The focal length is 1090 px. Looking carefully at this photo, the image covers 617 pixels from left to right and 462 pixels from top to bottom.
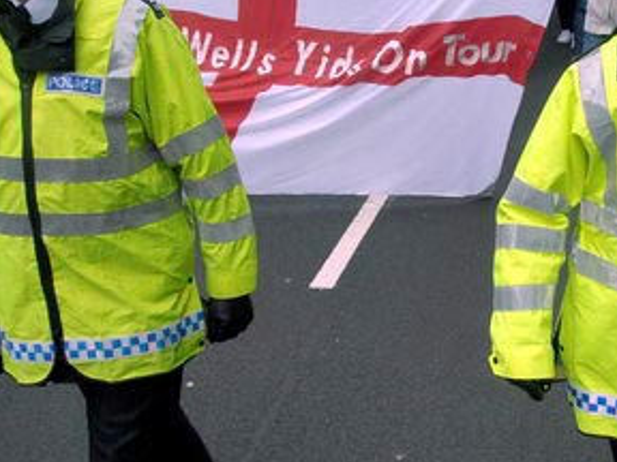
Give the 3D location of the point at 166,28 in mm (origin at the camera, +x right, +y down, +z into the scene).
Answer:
(-318, -456, 2503)

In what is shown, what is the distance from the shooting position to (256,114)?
238 inches

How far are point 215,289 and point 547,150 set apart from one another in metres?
0.87

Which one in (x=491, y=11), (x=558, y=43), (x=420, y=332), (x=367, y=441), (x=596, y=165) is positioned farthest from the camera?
(x=558, y=43)

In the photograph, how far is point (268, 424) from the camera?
386 cm

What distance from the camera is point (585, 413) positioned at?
2352 millimetres

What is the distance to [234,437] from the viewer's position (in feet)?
12.5

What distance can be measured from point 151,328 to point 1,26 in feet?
2.44

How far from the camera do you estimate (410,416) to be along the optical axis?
3.80m

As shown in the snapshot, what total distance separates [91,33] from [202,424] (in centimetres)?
186

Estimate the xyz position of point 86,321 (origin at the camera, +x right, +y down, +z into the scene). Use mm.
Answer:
(-500, 207, 2570)

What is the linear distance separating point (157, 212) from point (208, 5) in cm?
364

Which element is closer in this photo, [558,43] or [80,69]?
[80,69]

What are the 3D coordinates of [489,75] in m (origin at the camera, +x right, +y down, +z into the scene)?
(0.95, -0.82, 5.67)

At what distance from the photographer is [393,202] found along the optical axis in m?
6.04

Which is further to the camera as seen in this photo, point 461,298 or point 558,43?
point 558,43

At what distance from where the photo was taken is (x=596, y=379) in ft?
7.58

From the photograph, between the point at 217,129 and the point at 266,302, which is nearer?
the point at 217,129

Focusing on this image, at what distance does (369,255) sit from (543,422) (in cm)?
181

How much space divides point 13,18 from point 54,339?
29.0 inches

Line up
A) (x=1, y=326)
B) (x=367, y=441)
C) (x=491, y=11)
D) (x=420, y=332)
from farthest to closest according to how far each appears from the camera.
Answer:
(x=491, y=11), (x=420, y=332), (x=367, y=441), (x=1, y=326)

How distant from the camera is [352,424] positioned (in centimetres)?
379

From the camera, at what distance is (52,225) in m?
2.50
